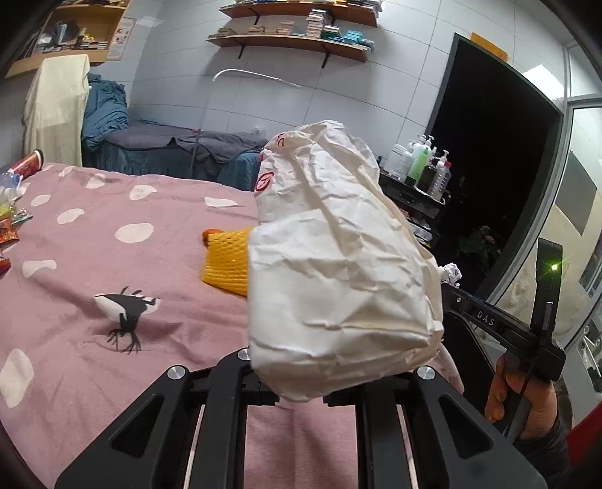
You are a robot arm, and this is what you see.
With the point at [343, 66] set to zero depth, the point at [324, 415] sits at -93.7 cm.
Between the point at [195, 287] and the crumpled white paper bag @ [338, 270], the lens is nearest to the crumpled white paper bag @ [338, 270].
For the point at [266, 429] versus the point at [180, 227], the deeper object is the point at [180, 227].
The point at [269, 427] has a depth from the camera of 12.7 cm.
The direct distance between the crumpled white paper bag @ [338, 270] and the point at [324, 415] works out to 14.7 cm.
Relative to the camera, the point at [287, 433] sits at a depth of 12.5 cm.
